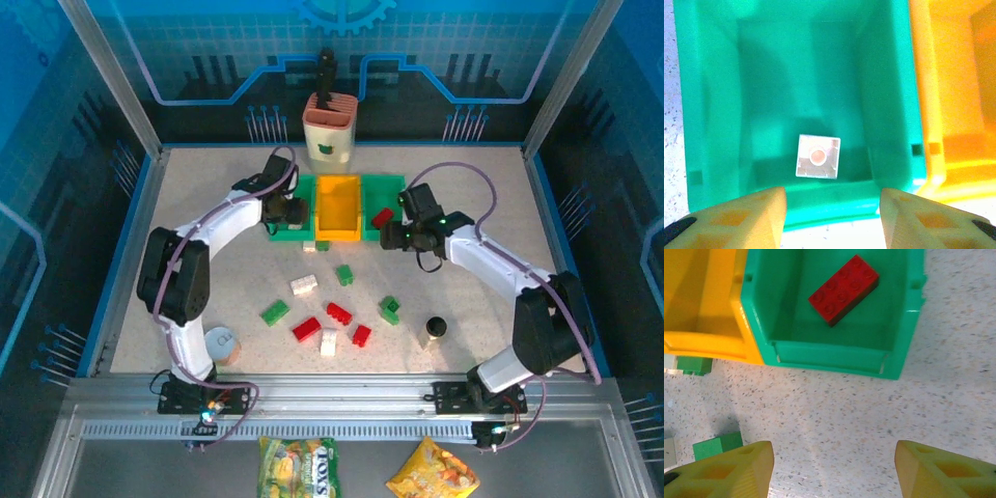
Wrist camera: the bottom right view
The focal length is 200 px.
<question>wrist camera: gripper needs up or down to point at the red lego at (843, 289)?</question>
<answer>Up</answer>
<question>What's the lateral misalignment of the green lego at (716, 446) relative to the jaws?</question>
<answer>Left: 11.1 centimetres</answer>
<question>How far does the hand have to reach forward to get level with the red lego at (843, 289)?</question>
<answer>13.7 centimetres</answer>
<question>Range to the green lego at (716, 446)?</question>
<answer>19.1 centimetres</answer>
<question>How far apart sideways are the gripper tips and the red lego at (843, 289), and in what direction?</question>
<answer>Right: 1.0 centimetres</answer>
